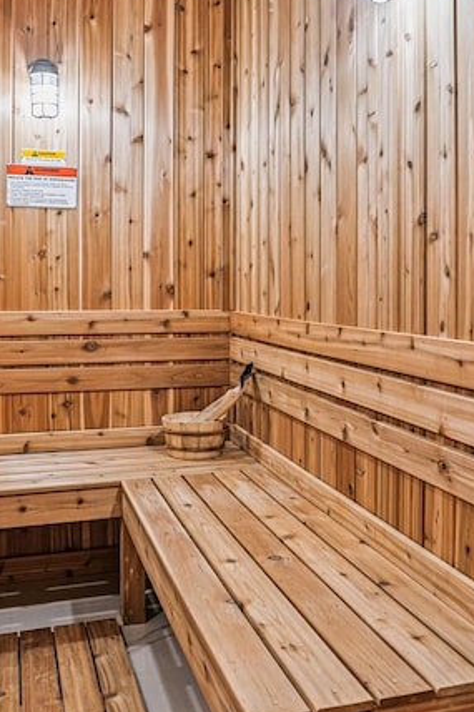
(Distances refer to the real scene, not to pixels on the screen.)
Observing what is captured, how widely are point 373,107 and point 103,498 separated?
5.81 ft

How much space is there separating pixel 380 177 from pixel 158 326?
167 centimetres

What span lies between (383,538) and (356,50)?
144cm

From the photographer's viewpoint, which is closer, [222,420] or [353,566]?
[353,566]

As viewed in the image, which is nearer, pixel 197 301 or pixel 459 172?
pixel 459 172

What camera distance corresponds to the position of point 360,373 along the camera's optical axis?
2.28 m

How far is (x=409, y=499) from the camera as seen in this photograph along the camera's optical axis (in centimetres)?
207

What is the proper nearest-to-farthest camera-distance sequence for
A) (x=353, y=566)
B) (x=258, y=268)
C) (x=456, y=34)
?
1. (x=456, y=34)
2. (x=353, y=566)
3. (x=258, y=268)

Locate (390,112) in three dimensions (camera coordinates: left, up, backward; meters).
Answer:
(-0.43, 0.69, -2.07)

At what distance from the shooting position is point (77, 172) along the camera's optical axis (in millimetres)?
3415

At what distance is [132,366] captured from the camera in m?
3.57

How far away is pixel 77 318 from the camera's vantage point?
3467 mm

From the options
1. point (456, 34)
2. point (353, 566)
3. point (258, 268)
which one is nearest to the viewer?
point (456, 34)

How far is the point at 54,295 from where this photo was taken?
3.45 m

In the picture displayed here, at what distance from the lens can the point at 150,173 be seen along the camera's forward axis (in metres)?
3.51

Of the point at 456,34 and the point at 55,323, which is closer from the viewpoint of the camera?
the point at 456,34

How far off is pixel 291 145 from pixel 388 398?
3.75 feet

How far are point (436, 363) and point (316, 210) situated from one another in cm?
92

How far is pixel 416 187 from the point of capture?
196 centimetres

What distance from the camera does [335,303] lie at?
8.11ft

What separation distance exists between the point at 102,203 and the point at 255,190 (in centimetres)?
72

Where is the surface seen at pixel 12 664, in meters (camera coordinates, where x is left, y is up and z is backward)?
(0.75, -1.03, -2.77)

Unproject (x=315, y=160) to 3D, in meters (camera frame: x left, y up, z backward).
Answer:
(-0.27, 0.68, -2.59)
